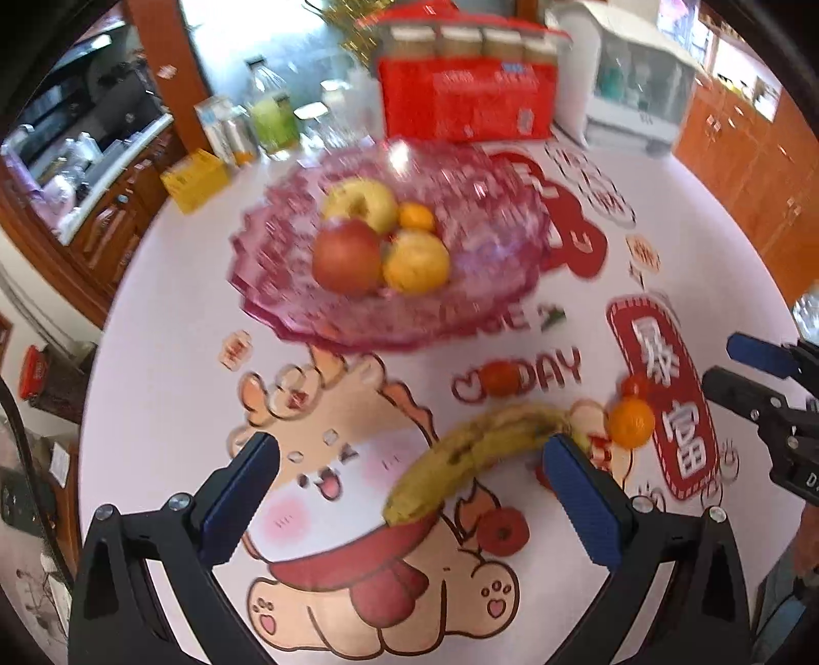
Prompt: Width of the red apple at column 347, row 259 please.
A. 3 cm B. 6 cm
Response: B.

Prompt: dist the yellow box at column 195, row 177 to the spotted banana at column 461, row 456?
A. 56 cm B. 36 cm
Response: A.

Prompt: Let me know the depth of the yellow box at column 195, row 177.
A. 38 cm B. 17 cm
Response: A.

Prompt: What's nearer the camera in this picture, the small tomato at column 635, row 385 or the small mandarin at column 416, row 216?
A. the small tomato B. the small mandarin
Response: A.

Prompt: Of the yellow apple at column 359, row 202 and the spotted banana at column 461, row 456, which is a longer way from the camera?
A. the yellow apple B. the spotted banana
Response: A.

